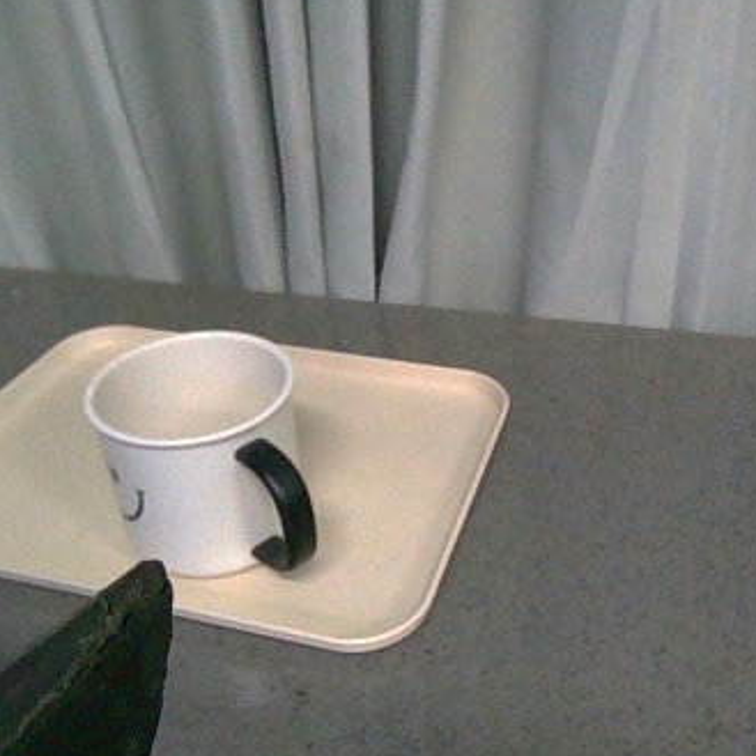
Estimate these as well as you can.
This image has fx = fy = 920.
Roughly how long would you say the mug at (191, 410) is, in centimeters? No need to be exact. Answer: Looks like 12 centimeters.
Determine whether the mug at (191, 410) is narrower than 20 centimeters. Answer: Yes.
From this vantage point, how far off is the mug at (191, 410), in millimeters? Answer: Somewhere near 480 millimeters.
